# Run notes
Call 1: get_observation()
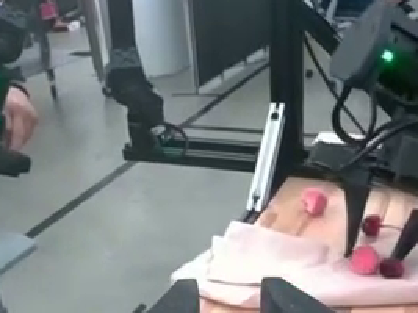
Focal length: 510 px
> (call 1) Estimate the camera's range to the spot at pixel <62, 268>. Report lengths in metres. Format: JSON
{"answer_m": 2.03}
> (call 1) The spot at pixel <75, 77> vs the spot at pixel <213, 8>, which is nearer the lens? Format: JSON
{"answer": "spot at pixel <213, 8>"}
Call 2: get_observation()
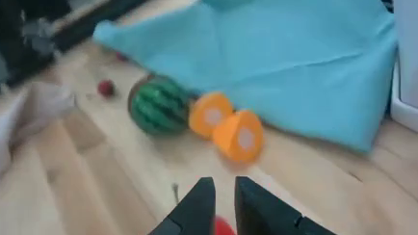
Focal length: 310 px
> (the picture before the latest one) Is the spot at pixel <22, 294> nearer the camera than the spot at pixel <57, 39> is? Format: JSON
{"answer": true}
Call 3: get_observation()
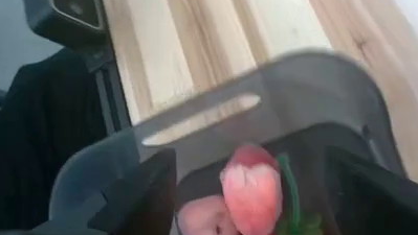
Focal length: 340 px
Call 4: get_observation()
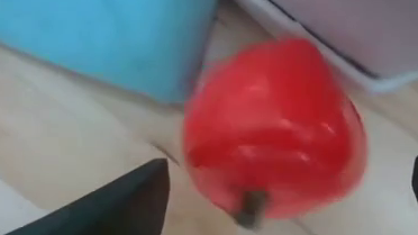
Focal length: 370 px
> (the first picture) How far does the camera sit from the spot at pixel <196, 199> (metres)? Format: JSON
{"answer_m": 2.50}
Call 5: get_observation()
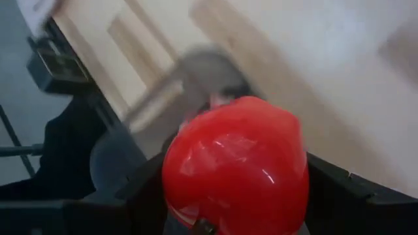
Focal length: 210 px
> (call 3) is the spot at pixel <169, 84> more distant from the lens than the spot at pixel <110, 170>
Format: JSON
{"answer": true}
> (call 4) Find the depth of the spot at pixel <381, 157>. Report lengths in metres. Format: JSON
{"answer_m": 0.15}
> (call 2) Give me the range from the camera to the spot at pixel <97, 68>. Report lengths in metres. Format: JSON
{"answer_m": 0.48}
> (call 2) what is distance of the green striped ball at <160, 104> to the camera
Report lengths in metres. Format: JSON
{"answer_m": 0.29}
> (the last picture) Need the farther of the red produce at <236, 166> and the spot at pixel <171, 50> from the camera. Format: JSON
{"answer": "spot at pixel <171, 50>"}
